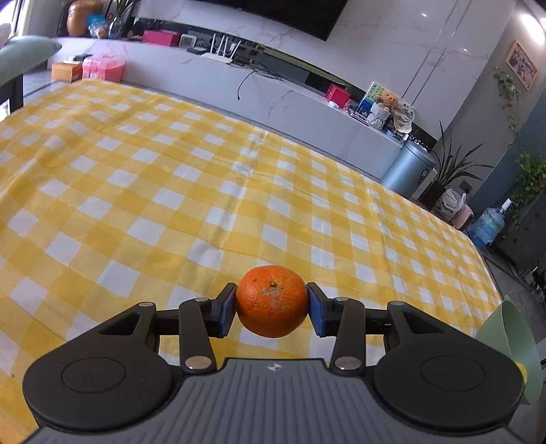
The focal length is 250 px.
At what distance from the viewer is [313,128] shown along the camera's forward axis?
5.093 ft

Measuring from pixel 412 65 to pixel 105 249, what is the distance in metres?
2.020

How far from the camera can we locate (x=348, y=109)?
1578mm

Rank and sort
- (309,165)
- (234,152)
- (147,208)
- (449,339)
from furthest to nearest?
(309,165)
(234,152)
(147,208)
(449,339)

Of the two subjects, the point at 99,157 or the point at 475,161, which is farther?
the point at 475,161

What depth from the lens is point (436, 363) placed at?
0.170 feet

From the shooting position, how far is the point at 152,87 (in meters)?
1.418

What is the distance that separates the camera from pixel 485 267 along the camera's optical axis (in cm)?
52.1

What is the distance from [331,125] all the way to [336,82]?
390 millimetres

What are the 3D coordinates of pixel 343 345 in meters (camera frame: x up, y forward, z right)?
(-0.035, 0.069, 0.021)

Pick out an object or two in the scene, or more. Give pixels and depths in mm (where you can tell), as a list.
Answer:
- yellow checked tablecloth (171, 191): 266 mm
- bowl (512, 345)

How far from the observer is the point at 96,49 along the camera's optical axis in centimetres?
120.1

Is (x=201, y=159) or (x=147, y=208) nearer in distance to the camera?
(x=147, y=208)

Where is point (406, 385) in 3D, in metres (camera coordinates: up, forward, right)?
(-0.038, 0.047, 0.032)

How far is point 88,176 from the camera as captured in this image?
228 millimetres

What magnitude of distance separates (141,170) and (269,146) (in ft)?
0.781

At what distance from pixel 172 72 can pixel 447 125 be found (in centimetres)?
209.6

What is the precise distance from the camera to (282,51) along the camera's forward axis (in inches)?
57.13
